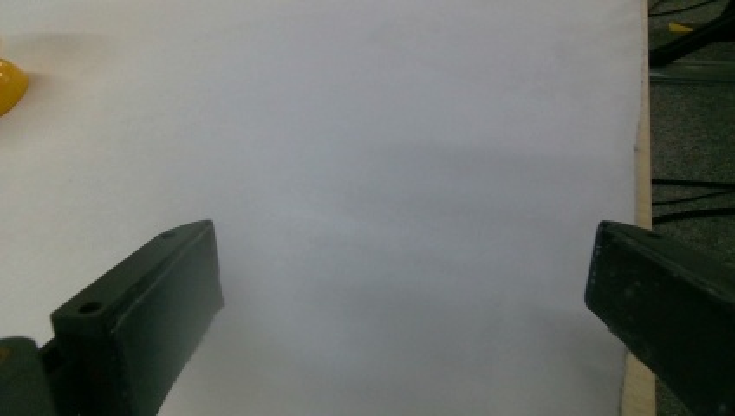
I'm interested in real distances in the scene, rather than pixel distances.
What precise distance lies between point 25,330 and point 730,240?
1407mm

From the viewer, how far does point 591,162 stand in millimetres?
147

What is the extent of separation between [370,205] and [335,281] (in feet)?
0.113

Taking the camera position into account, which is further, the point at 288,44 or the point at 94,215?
the point at 288,44

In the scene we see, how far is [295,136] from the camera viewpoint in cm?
18.2

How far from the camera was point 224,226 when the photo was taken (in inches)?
6.22

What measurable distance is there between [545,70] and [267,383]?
179mm

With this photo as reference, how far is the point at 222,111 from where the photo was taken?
20.1cm

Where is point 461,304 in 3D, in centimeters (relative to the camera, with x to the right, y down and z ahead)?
(3.1, 3.2, 12.4)

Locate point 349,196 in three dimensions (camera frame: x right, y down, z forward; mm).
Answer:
(-7, -4, 156)

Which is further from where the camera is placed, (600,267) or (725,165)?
(725,165)

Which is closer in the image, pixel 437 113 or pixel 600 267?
pixel 600 267

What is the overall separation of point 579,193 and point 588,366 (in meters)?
0.062

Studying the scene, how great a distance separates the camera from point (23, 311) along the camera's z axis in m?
0.150

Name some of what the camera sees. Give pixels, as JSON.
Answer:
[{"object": "orange bowl", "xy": [7, 82]}]

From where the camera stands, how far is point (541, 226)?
0.443ft

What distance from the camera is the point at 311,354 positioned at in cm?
12.3

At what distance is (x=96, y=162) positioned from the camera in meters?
0.195
